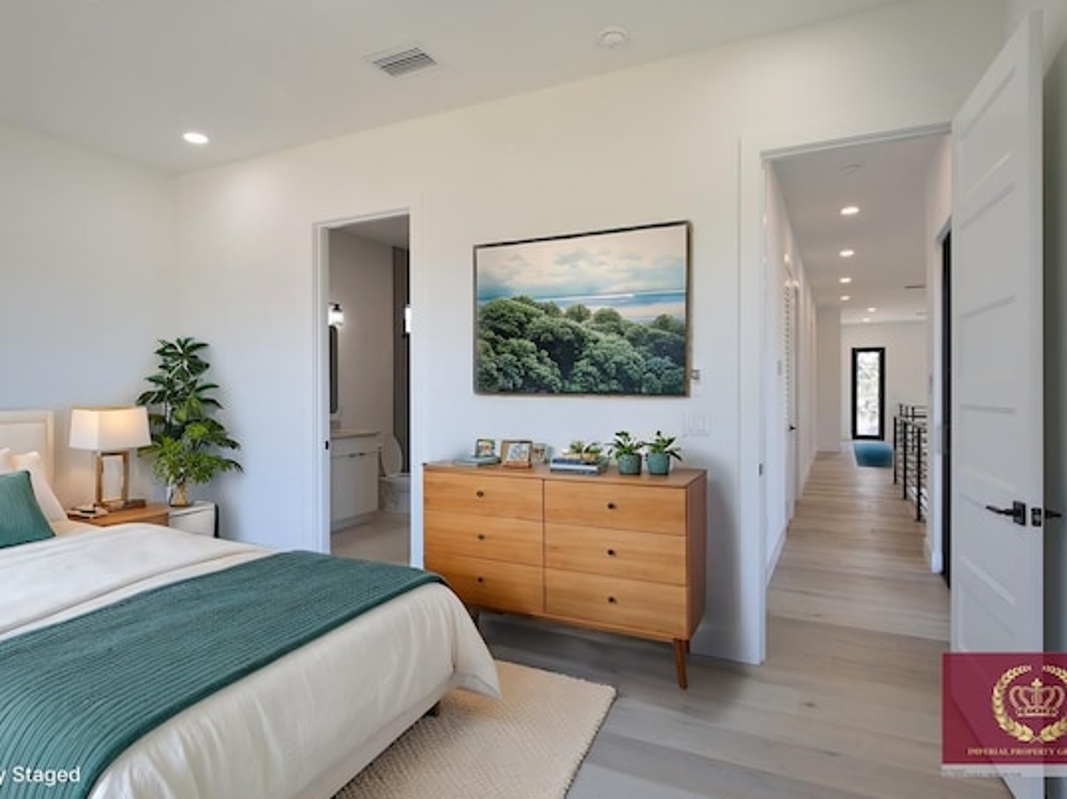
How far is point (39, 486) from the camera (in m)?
3.045
